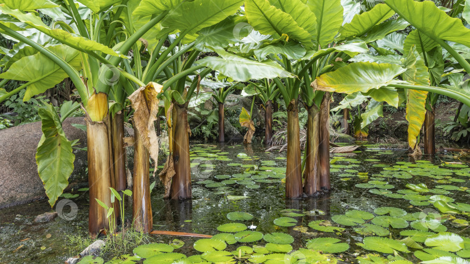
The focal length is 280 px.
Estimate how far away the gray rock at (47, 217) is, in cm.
149.9
